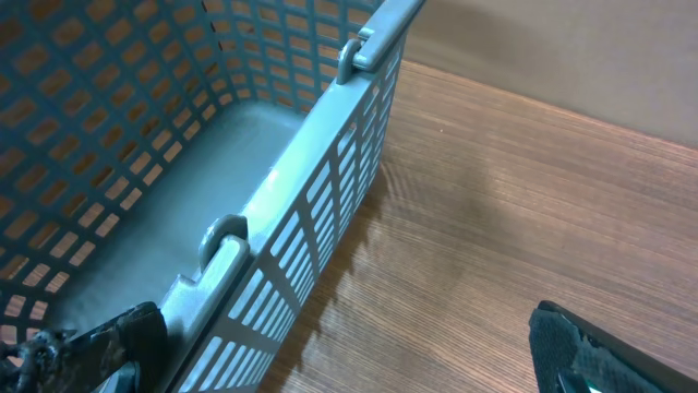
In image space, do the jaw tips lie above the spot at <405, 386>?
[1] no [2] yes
[2]
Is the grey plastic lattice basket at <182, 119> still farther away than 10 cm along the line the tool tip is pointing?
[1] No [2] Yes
[2]
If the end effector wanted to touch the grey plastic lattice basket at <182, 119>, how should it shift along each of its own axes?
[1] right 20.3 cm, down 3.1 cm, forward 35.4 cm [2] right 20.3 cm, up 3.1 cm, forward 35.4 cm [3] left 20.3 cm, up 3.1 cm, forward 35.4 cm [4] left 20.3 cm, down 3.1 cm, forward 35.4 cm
[4]
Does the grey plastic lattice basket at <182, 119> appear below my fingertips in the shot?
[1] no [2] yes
[1]
